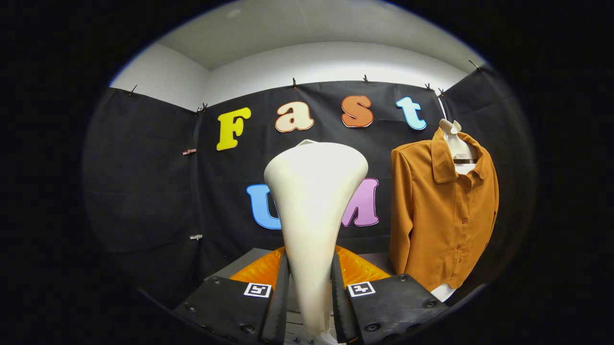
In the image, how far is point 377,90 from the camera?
2.774 feet

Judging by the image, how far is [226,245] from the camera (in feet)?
3.171

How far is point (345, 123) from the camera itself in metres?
0.871

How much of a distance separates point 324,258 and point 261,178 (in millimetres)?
880

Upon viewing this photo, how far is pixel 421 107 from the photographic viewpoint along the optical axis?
0.811 metres

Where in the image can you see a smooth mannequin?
(455, 139)

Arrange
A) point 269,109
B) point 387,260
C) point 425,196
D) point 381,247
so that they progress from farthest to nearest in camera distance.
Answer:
1. point 269,109
2. point 381,247
3. point 387,260
4. point 425,196

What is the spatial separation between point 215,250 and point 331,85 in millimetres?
1677

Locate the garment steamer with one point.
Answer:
(314,215)

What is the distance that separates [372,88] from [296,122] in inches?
23.68

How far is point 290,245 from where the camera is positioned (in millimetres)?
112

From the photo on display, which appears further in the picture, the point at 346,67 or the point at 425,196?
the point at 346,67

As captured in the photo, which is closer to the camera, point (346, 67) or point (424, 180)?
point (424, 180)

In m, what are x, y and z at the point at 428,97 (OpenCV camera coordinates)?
(0.925, -0.739, 0.803)

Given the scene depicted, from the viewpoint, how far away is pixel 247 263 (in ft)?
1.508

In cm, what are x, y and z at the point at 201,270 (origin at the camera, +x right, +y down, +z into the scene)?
(-91.9, 88.0, 84.8)

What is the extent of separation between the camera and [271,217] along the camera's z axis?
0.915 m

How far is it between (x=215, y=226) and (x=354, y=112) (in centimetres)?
133.1

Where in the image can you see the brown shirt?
(441,211)

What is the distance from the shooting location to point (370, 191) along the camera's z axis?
830mm
